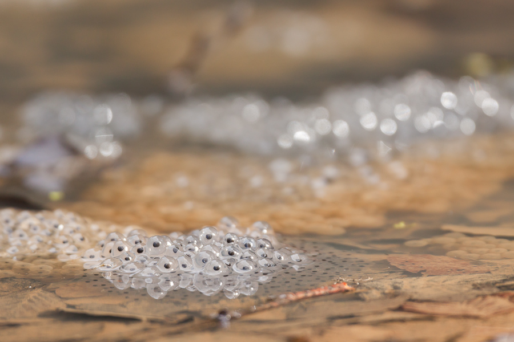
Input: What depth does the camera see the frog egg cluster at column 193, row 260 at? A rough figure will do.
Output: about 25cm
